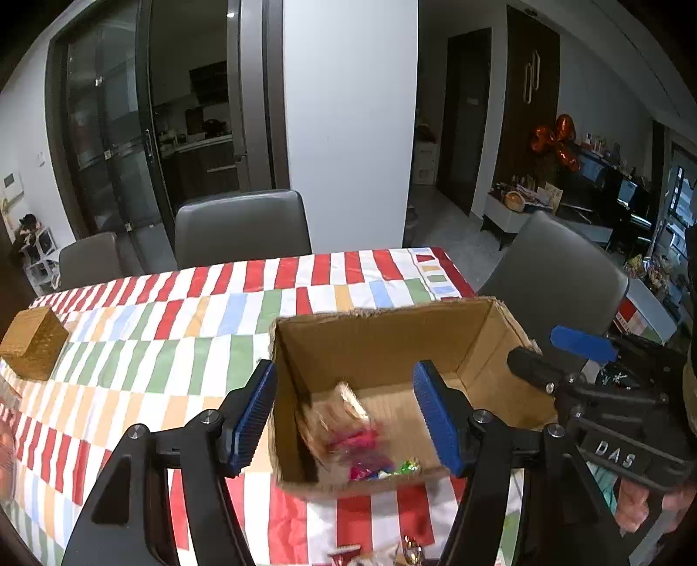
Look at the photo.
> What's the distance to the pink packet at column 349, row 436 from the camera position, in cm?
About 26.9 cm.
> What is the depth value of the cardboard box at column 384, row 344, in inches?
About 10.7 in.
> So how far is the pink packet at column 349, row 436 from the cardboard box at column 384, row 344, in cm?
About 11.1 cm.
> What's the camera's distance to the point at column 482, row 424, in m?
About 0.070 m.
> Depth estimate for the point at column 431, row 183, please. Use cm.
About 319.8 cm.
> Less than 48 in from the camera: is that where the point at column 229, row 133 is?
No.
